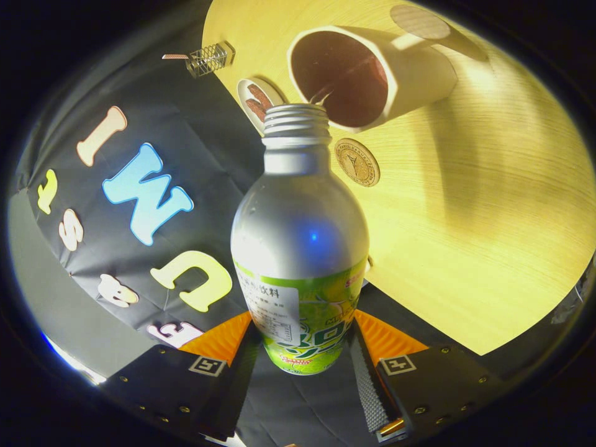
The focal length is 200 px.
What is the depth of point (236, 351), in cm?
8.5
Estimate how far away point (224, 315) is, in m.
0.823
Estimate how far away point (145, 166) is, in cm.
53.1
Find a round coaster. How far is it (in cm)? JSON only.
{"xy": [356, 157], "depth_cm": 30.6}
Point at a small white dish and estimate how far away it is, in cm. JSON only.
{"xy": [245, 95], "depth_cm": 35.5}
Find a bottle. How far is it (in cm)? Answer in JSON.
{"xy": [300, 230], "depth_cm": 7.2}
